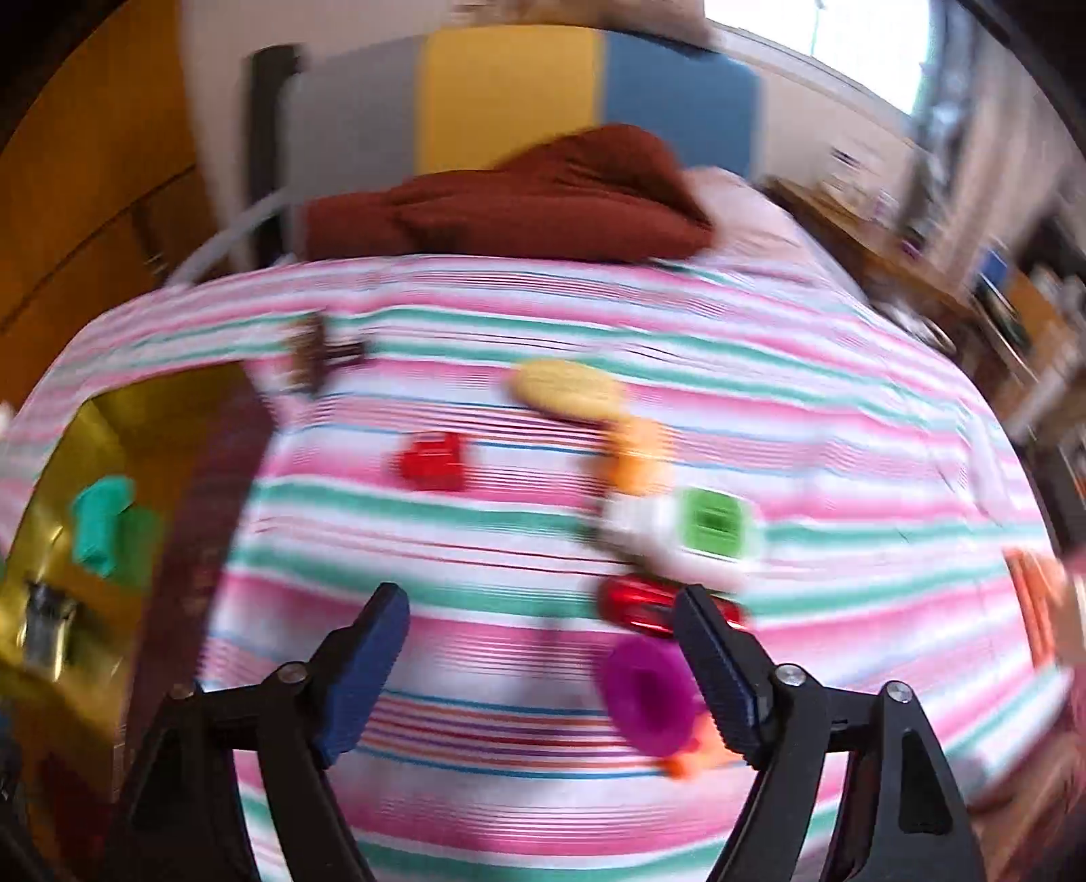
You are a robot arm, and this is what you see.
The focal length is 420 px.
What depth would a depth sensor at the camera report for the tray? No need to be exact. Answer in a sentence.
The image puts the tray at a depth of 17 centimetres.
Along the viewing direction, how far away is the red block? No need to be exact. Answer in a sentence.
Measured from the camera, the red block is 22 centimetres away.
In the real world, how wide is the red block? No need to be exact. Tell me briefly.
Width-wise, the red block comes in at 4 centimetres.
